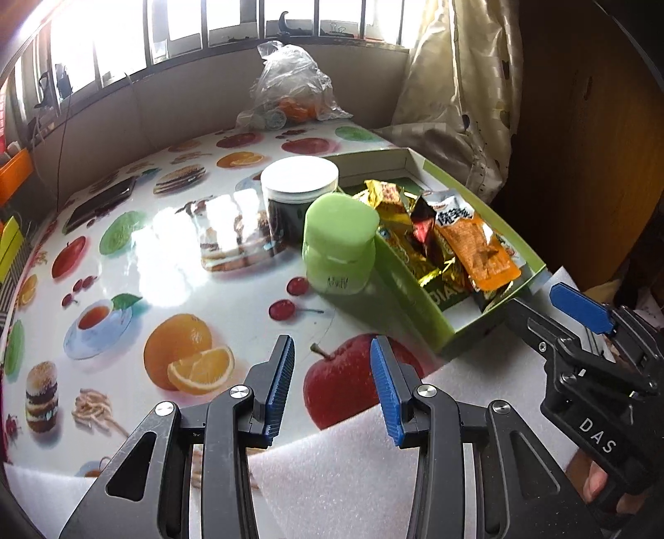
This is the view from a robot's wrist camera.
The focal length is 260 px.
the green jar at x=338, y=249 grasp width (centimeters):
4.8
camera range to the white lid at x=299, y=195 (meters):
0.195
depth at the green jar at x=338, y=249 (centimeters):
15.8
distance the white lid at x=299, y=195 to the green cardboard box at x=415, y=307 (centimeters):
12.4
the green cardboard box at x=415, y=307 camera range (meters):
0.178
